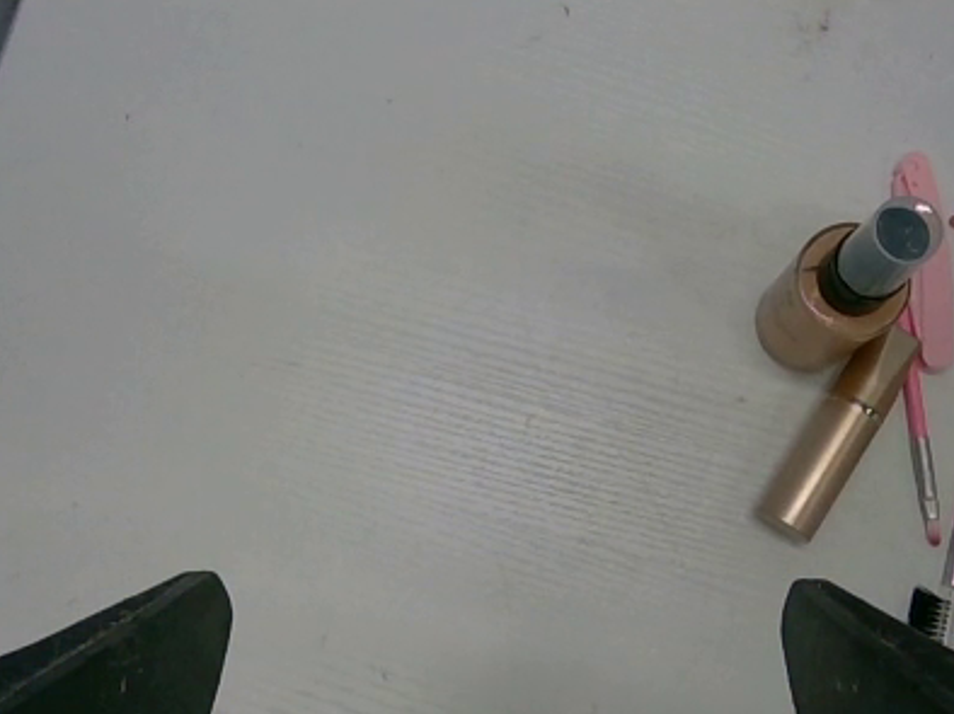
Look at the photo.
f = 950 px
> fingers to the tan bottle at (843, 291) how far
Something like 6.6 inches.
> Quick one: lateral offset from the jaws to the rose-gold tube at (822, 461)?
3.9 inches to the right to line up with the rose-gold tube at (822, 461).
> Would the hand remain short of the rose-gold tube at (822, 461) following a 9 inches forward move along its axis?
no
